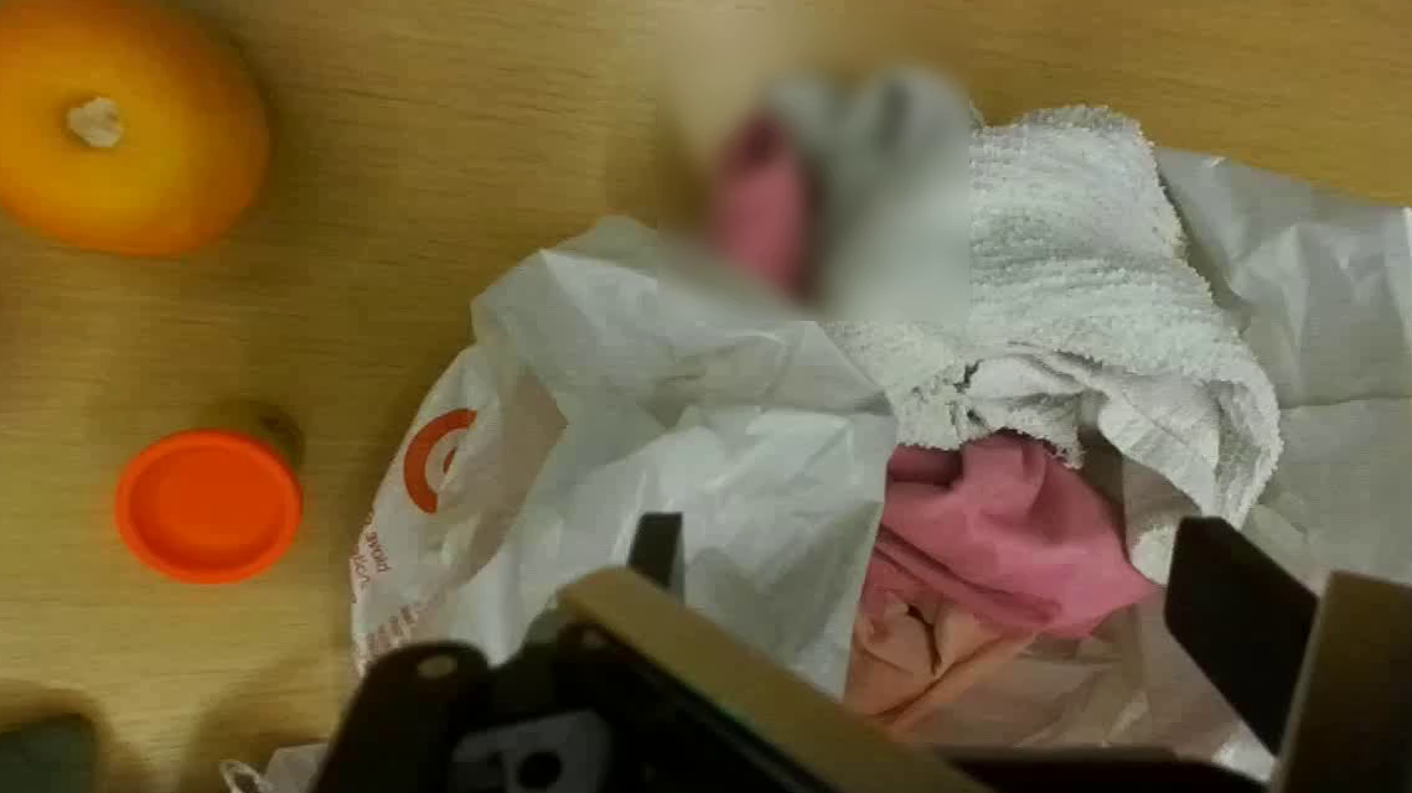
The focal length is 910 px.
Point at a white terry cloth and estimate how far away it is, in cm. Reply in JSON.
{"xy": [1098, 348], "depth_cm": 25.9}
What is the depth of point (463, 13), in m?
0.300
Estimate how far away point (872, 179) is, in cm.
29.9
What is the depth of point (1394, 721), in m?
0.091
